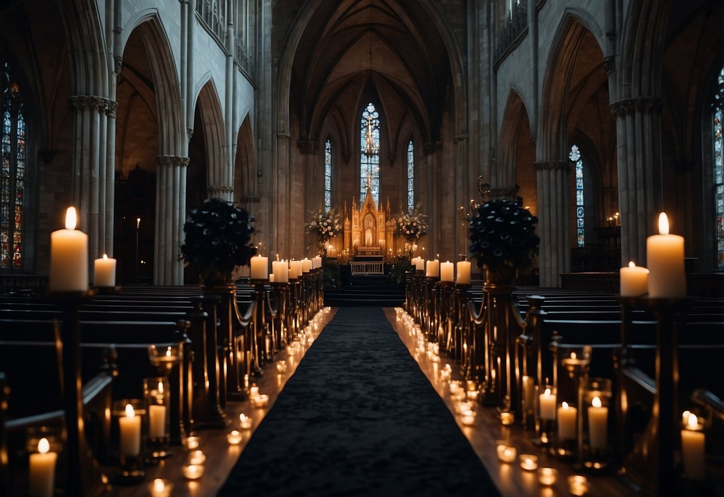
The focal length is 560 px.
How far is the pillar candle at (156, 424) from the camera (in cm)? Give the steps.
Edges: (157, 404), (157, 439)
Physical size ≈ 20.6 cm
Size in the image = 439 - 404 = 35 px
Depth = focal length × physical size / size in the image = 560 × 20.6 / 35 = 329.6 cm
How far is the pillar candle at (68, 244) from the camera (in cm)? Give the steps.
Edges: (69, 207), (68, 292)
Physical size ≈ 37.3 cm
Size in the image = √((69 - 68)² + (292 - 207)²) = 85 px
Depth = focal length × physical size / size in the image = 560 × 37.3 / 85 = 245.7 cm
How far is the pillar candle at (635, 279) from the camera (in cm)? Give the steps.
Edges: (632, 260), (632, 296)
Physical size ≈ 20.1 cm
Size in the image = 296 - 260 = 36 px
Depth = focal length × physical size / size in the image = 560 × 20.1 / 36 = 312.7 cm
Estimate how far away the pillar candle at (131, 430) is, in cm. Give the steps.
Edges: (129, 403), (129, 456)
Physical size ≈ 29.3 cm
Size in the image = 456 - 403 = 53 px
Depth = focal length × physical size / size in the image = 560 × 29.3 / 53 = 309.6 cm
